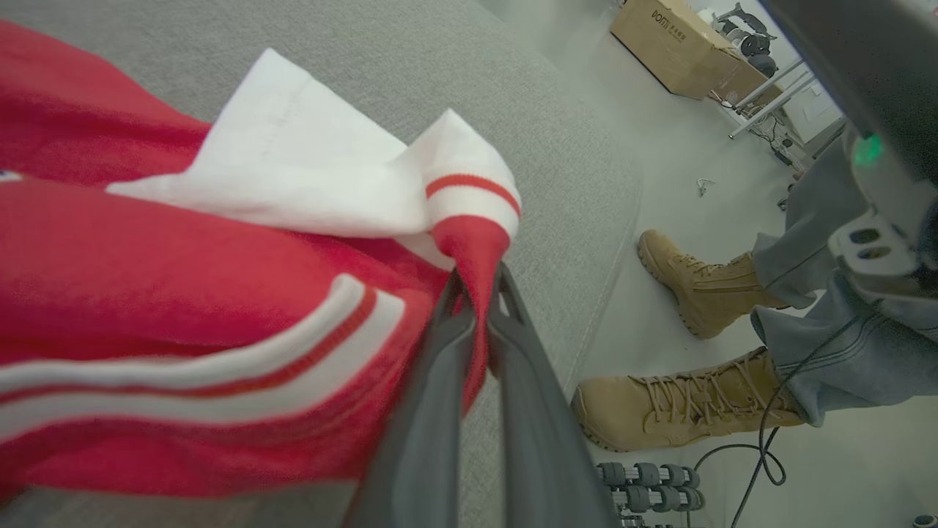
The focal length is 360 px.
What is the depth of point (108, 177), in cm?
10.4
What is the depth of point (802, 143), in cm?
257.9
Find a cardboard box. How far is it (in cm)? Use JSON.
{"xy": [678, 46], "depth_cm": 180.2}
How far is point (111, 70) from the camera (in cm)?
12.1
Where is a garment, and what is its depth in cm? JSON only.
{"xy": [870, 369], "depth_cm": 38.5}
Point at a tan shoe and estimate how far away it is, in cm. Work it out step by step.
Pixel: (636, 413)
Edges: (671, 376), (684, 444)
Size in pixels = √((684 − 671)² + (444 − 376)²) = 69 px
Actual size ≈ 10.5 cm
Depth = focal length × actual size / size in pixels = 360 × 10.5 / 69 = 54.8 cm
